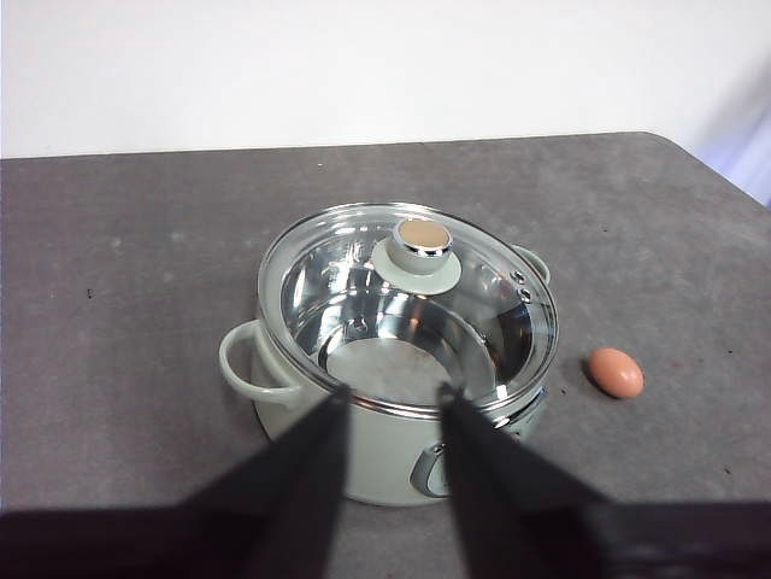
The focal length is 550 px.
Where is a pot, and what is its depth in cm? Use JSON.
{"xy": [339, 274], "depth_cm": 49.1}
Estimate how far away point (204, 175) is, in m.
0.736
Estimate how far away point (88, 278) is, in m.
0.566
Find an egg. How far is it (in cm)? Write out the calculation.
Position in the image: (614, 368)
Endpoints: (616, 349), (616, 397)
Span in pixels = 397 - 349 = 48 px
Physical span: about 4.9 cm
Distance = focal length * physical span / span in pixels = 550 * 4.9 / 48 = 56.1 cm
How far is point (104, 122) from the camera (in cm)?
71.5
